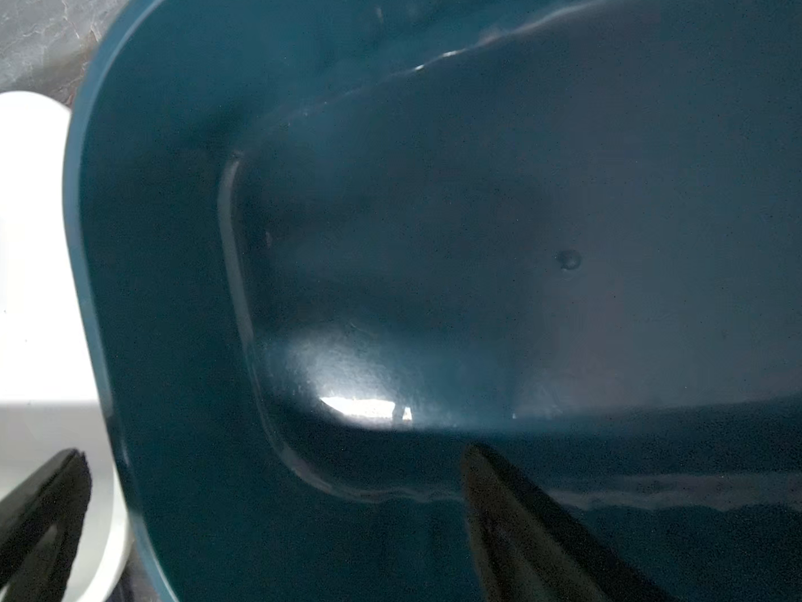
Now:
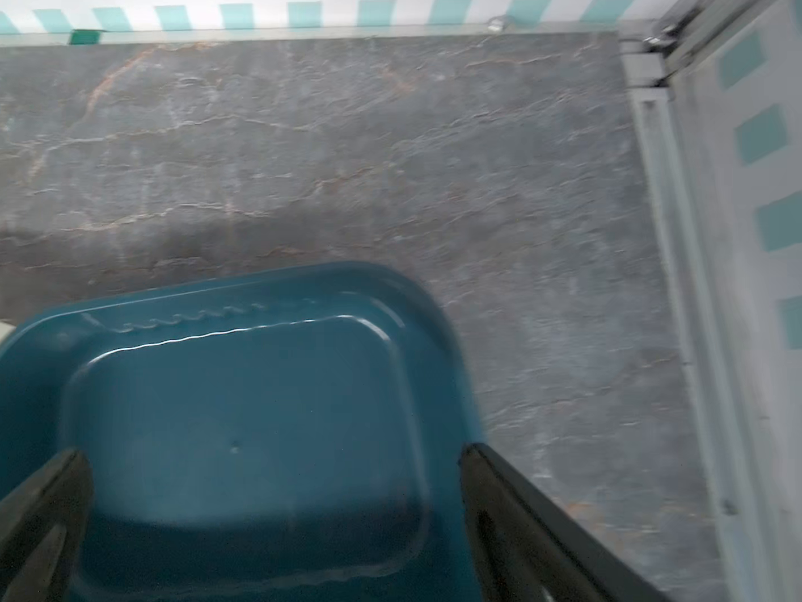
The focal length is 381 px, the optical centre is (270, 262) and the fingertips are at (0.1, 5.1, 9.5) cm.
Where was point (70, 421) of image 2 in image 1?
[242, 259]
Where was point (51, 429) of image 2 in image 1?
[222, 275]
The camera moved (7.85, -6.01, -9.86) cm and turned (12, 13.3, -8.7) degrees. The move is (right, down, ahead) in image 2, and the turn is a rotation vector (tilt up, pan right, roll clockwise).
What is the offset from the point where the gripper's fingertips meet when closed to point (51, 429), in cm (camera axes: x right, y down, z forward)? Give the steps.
Same point in image 1: (222, 275)
Lens distortion: small, but non-square pixels can throw off triangulation
Estimated depth ≈ 23.2 cm
Right of the camera ≈ -13.4 cm
Down from the camera ≈ 9.5 cm
From the fingertips = (right, down, depth) − fingertips = (-13.4, 9.5, 23.2) − (0.1, 5.1, 9.5) = (-13.5, 4.4, 13.7) cm
Between the fingers? no
